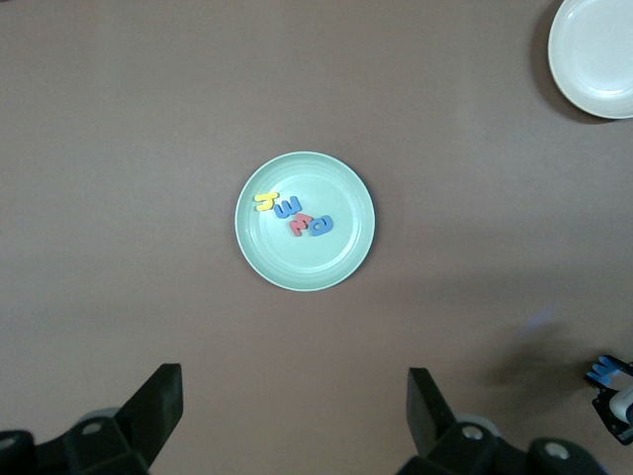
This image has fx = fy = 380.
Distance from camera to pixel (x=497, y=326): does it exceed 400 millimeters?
Yes
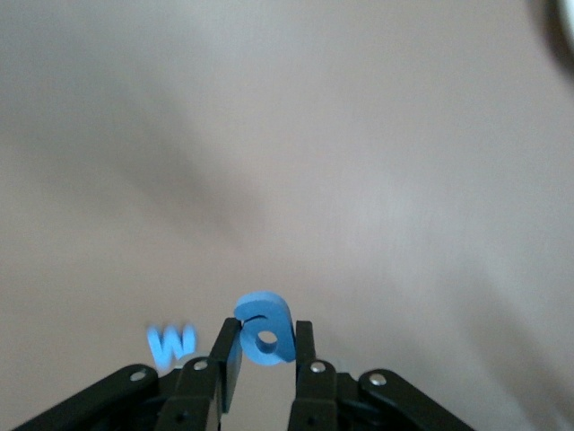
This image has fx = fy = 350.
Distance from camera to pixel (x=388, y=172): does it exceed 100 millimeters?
Yes
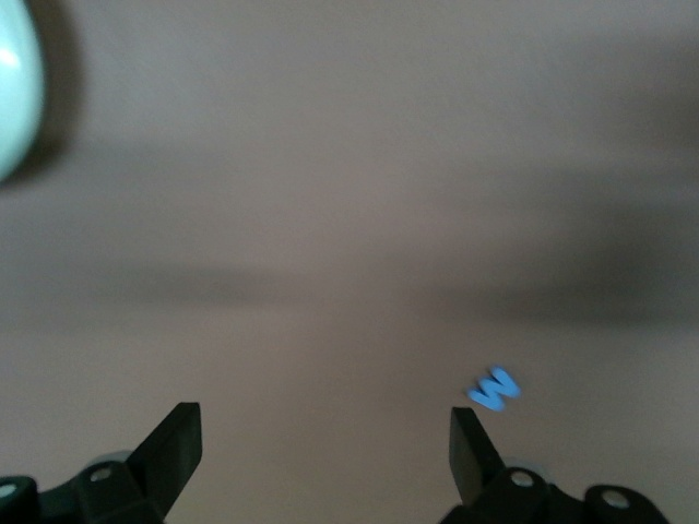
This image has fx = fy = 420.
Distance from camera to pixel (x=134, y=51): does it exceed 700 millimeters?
No
